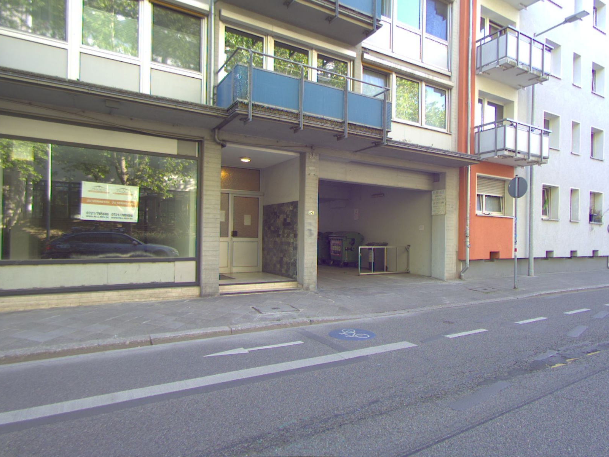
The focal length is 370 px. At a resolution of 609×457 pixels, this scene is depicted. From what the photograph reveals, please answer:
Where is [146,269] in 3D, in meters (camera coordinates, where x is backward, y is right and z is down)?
(-7.69, -3.25, 0.81)

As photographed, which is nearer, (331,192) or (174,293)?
(174,293)

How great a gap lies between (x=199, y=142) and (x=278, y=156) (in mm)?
2530

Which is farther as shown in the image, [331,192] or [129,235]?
[129,235]

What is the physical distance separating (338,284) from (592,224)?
14.0 m

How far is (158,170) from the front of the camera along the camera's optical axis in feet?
33.0

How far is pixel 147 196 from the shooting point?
15221mm

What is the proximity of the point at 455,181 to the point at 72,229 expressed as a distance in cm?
1795

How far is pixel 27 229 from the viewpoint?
11.1 metres

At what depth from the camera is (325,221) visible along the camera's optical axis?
18.3 meters

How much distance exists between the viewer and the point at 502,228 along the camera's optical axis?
13.4 metres

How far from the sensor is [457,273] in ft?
40.6

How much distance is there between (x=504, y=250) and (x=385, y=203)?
4529 millimetres

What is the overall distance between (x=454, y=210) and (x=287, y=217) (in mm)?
5895

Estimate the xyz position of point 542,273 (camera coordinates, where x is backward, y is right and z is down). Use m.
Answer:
(-13.86, 8.78, 1.60)

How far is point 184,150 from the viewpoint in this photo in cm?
804

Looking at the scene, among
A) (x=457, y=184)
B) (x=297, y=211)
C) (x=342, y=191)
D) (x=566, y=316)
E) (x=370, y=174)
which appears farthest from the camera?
(x=342, y=191)

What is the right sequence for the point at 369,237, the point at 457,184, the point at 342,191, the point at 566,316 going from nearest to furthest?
1. the point at 566,316
2. the point at 457,184
3. the point at 369,237
4. the point at 342,191

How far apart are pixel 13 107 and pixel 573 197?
1924cm

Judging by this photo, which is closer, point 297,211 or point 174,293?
point 174,293

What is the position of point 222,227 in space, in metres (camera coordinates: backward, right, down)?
(-10.95, -2.40, -0.04)

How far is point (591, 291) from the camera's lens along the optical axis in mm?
10553

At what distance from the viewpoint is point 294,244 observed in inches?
385
